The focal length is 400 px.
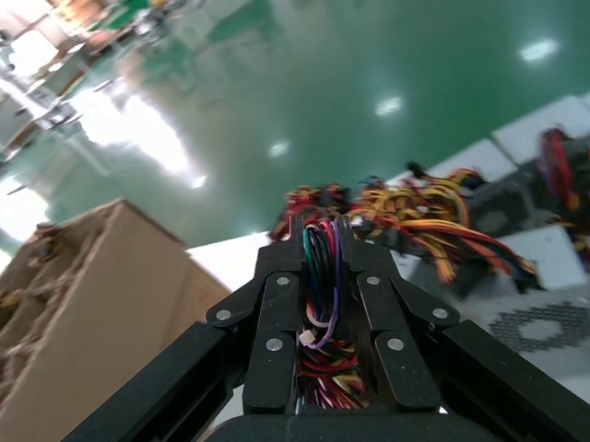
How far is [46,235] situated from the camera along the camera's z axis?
23.79 inches

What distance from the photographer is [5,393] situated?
0.44m

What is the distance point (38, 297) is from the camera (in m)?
0.56

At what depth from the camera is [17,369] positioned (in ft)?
1.51
